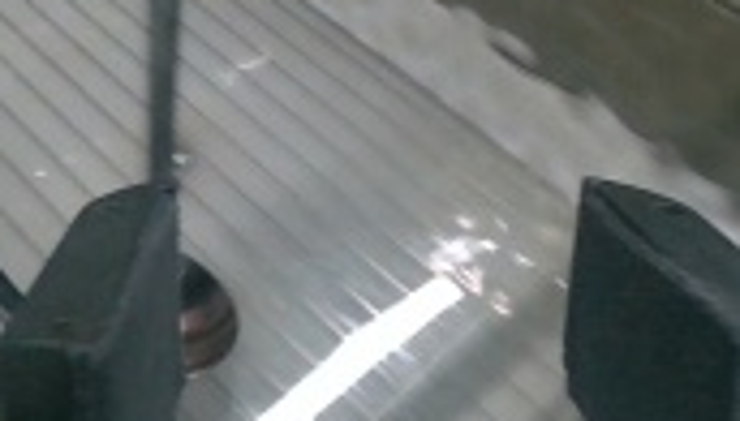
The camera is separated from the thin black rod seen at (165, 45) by 28 cm.
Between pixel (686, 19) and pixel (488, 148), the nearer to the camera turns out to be pixel (686, 19).
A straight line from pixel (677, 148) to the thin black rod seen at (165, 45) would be 15 cm long.
